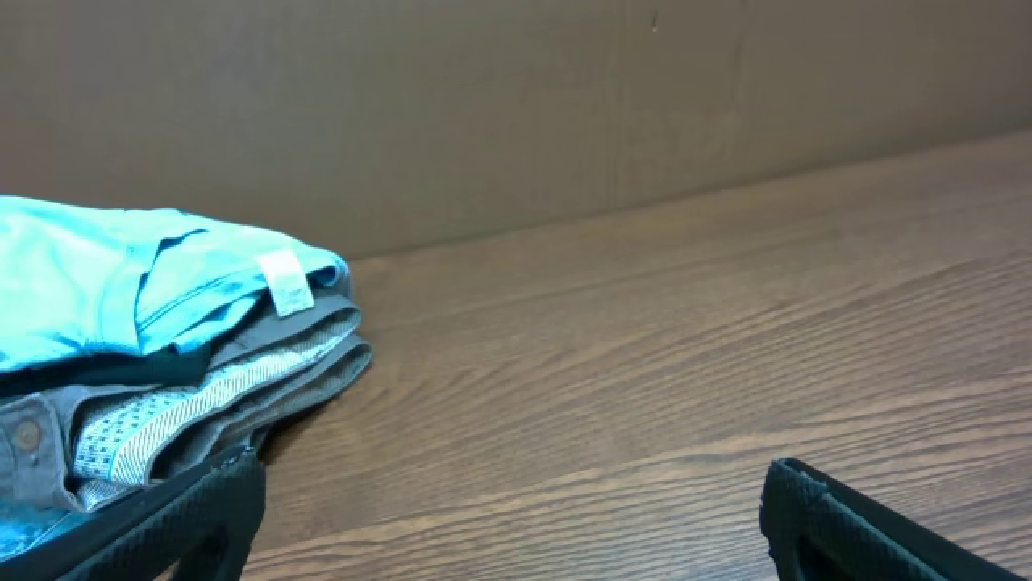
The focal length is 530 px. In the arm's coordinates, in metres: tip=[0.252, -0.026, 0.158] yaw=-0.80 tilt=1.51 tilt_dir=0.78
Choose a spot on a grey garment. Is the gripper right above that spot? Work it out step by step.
Grey garment: at (41, 413)
Going straight down, the gripper lands: below the image
Gap right in the image ≈ -0.249 m
Gap up in the image ≈ 0.129 m
Image right, in the arm's axes = (cos(yaw), sin(yaw)) = (cos(-0.80), sin(-0.80)) = (0.697, -0.717)
Image up, in the arm's axes = (-sin(yaw), cos(yaw)) = (0.717, 0.697)
Move = gap right * image right + gap up * image up = -0.249 * (0.697, -0.717) + 0.129 * (0.717, 0.697) = (-0.081, 0.268) m
New position = tip + move = (0.252, -0.026) + (-0.081, 0.268) = (0.171, 0.242) m
Distance to move = sqrt((-0.081)^2 + 0.268^2) = 0.280 m
Lined up (within 0.02 m)? 0.280 >= 0.02, so no
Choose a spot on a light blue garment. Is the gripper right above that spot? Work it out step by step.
Light blue garment: at (131, 281)
Going straight down, the gripper lands: below the image
Gap right in the image ≈ -0.236 m
Gap up in the image ≈ 0.204 m
Image right, in the arm's axes = (cos(yaw), sin(yaw)) = (cos(-0.80), sin(-0.80)) = (0.697, -0.717)
Image up, in the arm's axes = (-sin(yaw), cos(yaw)) = (0.717, 0.697)
Move = gap right * image right + gap up * image up = -0.236 * (0.697, -0.717) + 0.204 * (0.717, 0.697) = (-0.018, 0.311) m
New position = tip + move = (0.252, -0.026) + (-0.018, 0.311) = (0.234, 0.285) m
Distance to move = sqrt((-0.018)^2 + 0.311^2) = 0.312 m
Lined up (within 0.02 m)? 0.312 >= 0.02, so no
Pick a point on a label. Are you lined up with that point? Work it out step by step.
Label: at (281, 267)
Going straight down, the gripper lands: below the image
Gap right in the image ≈ -0.179 m
Gap up in the image ≈ 0.269 m
Image right, in the arm's axes = (cos(yaw), sin(yaw)) = (cos(-0.80), sin(-0.80)) = (0.697, -0.717)
Image up, in the arm's axes = (-sin(yaw), cos(yaw)) = (0.717, 0.697)
Move = gap right * image right + gap up * image up = -0.179 * (0.697, -0.717) + 0.269 * (0.717, 0.697) = (0.068, 0.316) m
New position = tip + move = (0.252, -0.026) + (0.068, 0.316) = (0.320, 0.290) m
Distance to move = sqrt(0.068^2 + 0.316^2) = 0.323 m
Lined up (within 0.02 m)? 0.323 >= 0.02, so no
